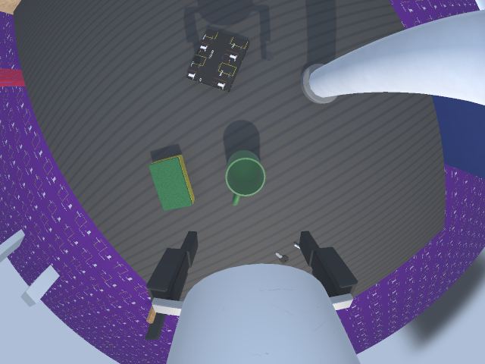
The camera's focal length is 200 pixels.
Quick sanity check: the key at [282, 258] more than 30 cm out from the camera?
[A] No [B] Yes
B
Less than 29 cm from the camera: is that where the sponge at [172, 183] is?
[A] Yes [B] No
B
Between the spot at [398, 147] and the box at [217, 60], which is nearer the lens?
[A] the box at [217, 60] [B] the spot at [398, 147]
A
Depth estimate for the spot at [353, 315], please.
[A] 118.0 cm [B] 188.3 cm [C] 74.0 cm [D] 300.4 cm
B
